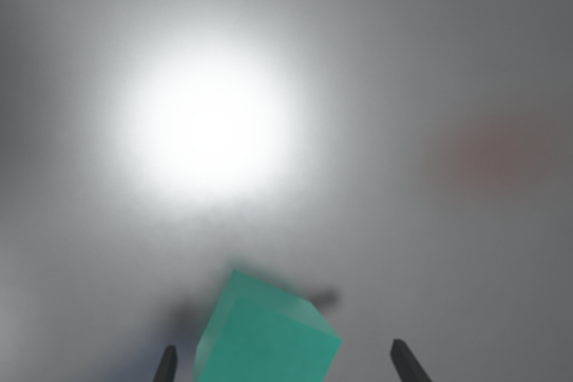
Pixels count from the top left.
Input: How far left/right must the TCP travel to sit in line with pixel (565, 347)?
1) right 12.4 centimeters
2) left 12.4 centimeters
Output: 1)
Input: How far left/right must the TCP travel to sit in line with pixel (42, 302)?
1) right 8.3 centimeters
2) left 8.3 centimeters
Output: 2)
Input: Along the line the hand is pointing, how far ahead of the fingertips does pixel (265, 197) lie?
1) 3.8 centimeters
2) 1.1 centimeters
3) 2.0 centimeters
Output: 1)
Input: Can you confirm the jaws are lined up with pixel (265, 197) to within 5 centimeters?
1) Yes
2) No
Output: 1)
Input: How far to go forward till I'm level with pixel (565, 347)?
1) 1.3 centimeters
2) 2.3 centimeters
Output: 2)
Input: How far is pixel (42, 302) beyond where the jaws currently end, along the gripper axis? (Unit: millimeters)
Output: 18 millimeters.
